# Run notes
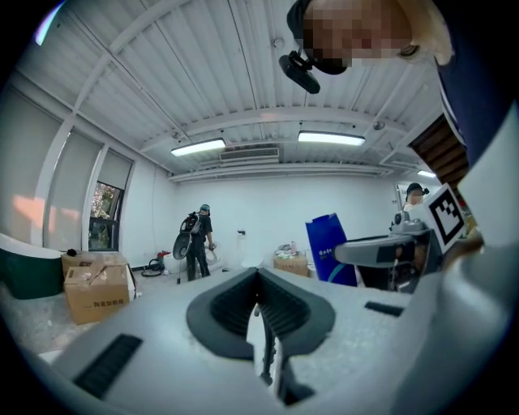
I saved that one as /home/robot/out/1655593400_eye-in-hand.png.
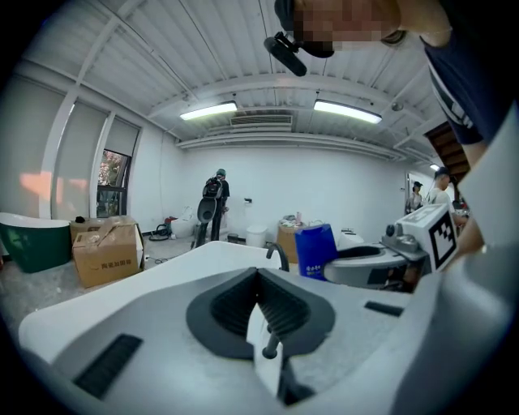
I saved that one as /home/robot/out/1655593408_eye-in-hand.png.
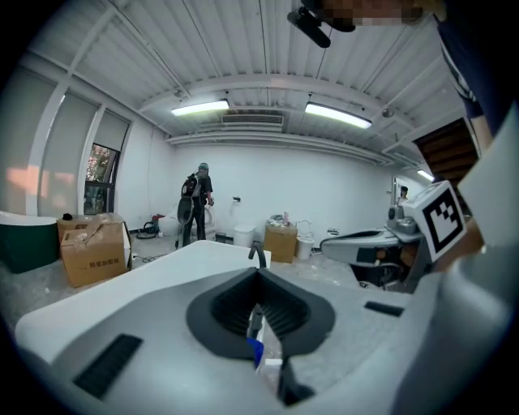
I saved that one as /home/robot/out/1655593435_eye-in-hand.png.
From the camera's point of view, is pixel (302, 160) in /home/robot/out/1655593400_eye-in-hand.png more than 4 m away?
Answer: No
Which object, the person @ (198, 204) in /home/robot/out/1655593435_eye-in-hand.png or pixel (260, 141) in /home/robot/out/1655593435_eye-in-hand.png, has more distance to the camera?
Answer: Pixel (260, 141) in /home/robot/out/1655593435_eye-in-hand.png
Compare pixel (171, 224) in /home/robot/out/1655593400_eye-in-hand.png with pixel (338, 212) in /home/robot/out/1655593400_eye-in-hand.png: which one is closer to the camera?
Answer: Pixel (338, 212) in /home/robot/out/1655593400_eye-in-hand.png
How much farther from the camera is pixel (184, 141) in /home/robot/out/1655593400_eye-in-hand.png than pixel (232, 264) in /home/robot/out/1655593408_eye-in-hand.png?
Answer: 1.01 m
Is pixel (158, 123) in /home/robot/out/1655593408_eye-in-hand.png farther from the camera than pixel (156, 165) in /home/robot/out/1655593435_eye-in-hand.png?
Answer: No
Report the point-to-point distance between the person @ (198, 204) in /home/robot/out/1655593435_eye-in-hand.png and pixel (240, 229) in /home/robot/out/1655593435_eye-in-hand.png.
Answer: Around 0.89 m
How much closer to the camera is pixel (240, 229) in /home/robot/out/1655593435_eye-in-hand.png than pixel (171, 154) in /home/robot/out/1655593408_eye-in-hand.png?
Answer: 0.53 m
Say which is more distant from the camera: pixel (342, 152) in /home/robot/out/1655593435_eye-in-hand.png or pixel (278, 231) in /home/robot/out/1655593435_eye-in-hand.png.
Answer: Pixel (342, 152) in /home/robot/out/1655593435_eye-in-hand.png
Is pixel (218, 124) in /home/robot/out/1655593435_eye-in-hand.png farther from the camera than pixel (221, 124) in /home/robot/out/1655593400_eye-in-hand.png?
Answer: Yes
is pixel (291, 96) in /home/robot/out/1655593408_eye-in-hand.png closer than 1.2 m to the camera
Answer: No
